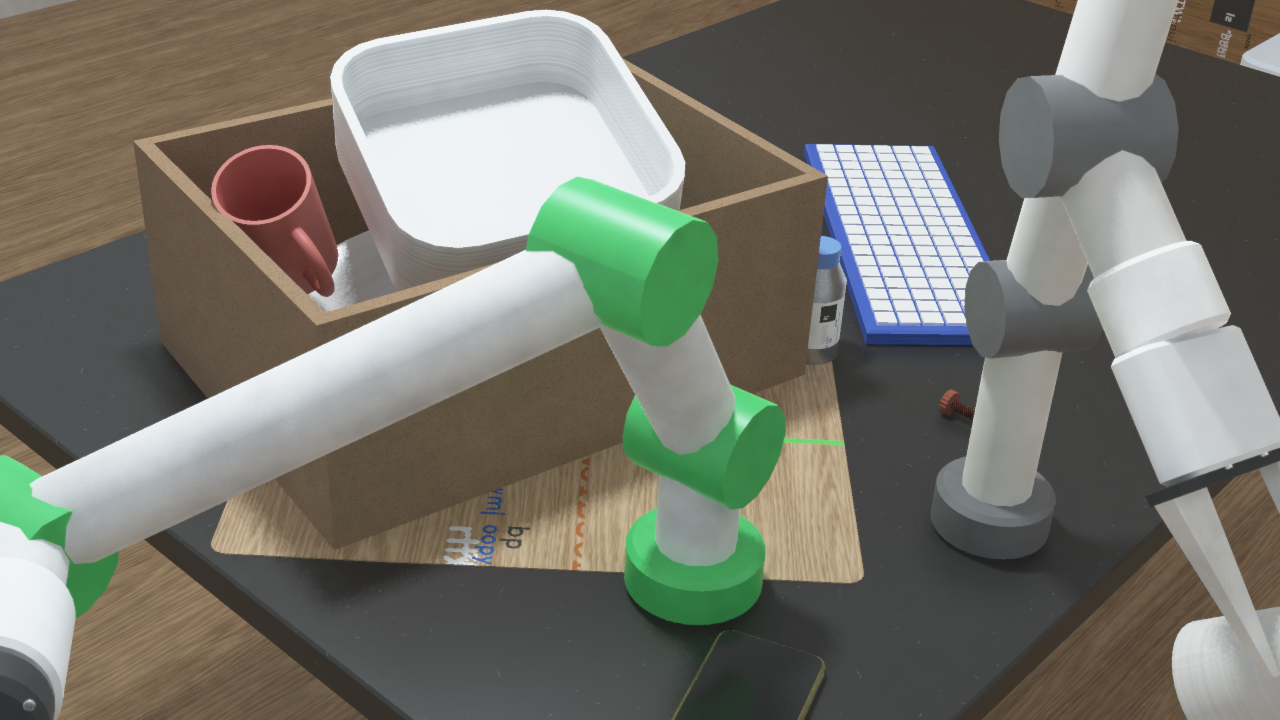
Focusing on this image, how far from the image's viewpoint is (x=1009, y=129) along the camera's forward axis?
0.796 metres

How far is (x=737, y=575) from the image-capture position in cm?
96.6

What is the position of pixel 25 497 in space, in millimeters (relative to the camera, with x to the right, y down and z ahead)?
(-310, 69, 797)

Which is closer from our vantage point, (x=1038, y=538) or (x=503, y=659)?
(x=503, y=659)

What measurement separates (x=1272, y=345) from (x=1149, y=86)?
606 millimetres

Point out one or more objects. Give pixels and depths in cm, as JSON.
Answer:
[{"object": "bin", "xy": [489, 136], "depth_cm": 119.1}, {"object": "keyboard", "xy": [899, 241], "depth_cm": 138.7}]

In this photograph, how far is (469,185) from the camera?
1.154m

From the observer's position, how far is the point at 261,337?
3.354 ft

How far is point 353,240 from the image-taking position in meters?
1.202

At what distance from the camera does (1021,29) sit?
1.902m

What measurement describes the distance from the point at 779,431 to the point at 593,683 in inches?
7.30

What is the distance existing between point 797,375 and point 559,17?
328 mm

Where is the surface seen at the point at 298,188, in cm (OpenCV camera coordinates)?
(-23.9, -12.0, 110.6)

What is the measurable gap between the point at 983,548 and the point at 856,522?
0.087 metres

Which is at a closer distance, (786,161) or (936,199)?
(786,161)

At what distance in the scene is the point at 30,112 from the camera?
316.1cm

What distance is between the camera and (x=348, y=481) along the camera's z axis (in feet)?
3.291

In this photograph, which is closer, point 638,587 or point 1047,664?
point 638,587
